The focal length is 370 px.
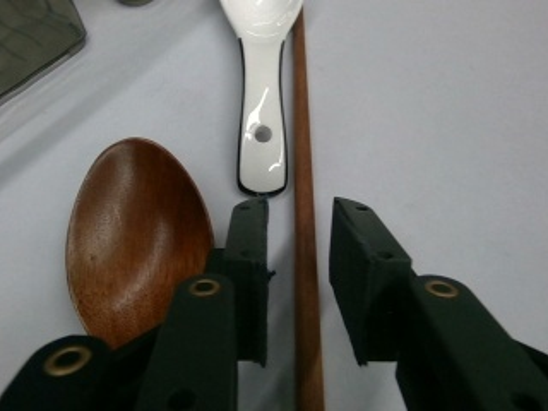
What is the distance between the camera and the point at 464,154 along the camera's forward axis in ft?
0.472

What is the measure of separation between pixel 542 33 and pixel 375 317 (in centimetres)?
18.8

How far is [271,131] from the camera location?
5.16 inches

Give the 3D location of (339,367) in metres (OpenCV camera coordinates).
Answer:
(0.019, 0.046, 0.105)

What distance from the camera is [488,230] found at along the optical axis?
129 mm

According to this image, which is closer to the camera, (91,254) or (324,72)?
(91,254)

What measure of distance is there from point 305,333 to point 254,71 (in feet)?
0.311

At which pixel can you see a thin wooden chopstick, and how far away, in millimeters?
(303, 172), 130 millimeters

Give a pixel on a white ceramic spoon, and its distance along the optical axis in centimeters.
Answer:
[262, 110], 13.3 centimeters

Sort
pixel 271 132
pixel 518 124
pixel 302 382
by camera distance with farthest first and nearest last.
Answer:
1. pixel 518 124
2. pixel 271 132
3. pixel 302 382

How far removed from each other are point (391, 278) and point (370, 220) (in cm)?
1.7

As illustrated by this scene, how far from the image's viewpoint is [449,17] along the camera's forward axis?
0.184m

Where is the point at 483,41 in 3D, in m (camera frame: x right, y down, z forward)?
(0.100, -0.078, 0.177)

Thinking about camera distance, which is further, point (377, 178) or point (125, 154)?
point (377, 178)

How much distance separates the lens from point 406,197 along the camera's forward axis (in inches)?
5.23

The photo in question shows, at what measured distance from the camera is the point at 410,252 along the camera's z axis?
12.3 centimetres

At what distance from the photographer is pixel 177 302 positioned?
0.063m

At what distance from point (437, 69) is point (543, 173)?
6.2 cm

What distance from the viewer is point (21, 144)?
13.5 cm
